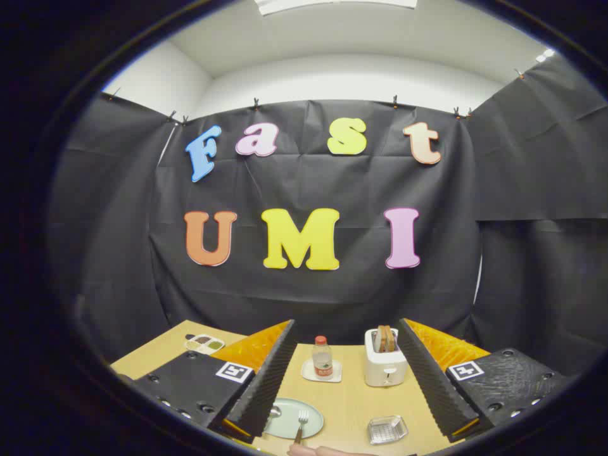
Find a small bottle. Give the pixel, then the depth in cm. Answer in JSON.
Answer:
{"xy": [322, 358], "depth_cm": 47.8}

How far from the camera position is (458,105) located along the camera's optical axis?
2.729 feet

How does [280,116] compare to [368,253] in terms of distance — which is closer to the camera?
[368,253]

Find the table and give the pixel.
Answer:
[349, 396]

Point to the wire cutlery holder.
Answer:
[387, 429]

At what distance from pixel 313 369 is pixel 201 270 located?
2.597 ft

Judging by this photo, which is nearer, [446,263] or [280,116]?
[446,263]

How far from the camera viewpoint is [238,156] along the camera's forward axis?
105.5 centimetres

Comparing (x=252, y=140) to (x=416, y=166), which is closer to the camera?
(x=416, y=166)

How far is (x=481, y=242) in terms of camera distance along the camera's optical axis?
2.266ft

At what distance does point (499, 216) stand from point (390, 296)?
0.659 meters

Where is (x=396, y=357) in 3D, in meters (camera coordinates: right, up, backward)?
(0.225, -0.411, -0.405)

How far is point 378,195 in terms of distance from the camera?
88.2 cm

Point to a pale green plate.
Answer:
[289,418]

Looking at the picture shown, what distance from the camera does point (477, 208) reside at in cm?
72.1

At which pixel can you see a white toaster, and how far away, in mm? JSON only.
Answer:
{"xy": [386, 364], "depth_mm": 391}

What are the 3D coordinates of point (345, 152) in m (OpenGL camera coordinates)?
(0.190, 0.431, -0.941)

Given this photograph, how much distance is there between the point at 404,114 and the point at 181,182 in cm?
143.7

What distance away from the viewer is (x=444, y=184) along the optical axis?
784 millimetres

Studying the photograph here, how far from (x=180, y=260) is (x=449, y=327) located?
152.5 cm

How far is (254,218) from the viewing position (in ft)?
3.234

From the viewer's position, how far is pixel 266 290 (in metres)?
0.938

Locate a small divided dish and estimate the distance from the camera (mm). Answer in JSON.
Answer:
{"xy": [205, 344], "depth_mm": 682}
